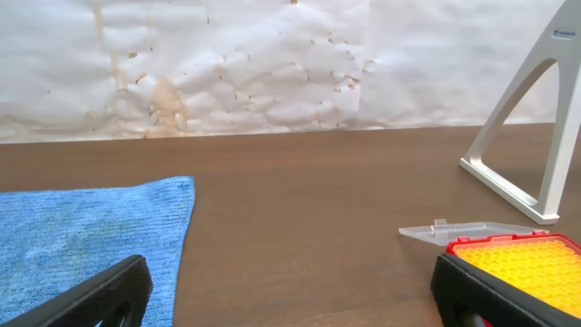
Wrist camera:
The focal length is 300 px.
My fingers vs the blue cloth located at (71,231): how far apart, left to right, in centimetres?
It comes to 26.8 centimetres left.
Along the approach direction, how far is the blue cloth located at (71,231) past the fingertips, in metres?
Still 0.189 metres.
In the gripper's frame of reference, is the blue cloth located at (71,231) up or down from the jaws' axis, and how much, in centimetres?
Go 15.3 centimetres down.
